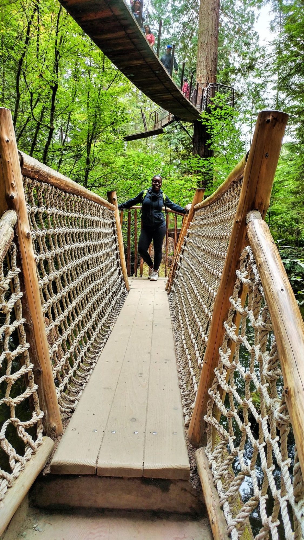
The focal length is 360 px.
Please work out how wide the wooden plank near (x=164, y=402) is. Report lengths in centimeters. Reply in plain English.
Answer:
The estimated width of the wooden plank near (x=164, y=402) is 21 centimeters.
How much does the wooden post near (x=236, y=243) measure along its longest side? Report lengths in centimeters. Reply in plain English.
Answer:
End to end, the wooden post near (x=236, y=243) spans about 161 centimeters.
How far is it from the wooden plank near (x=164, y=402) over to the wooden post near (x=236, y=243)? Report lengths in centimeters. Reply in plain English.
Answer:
The vector from the wooden plank near (x=164, y=402) to the wooden post near (x=236, y=243) has a length of 121 centimeters.
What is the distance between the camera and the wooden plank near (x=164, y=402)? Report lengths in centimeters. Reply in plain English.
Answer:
Measured from the camera, the wooden plank near (x=164, y=402) is 235 centimeters away.
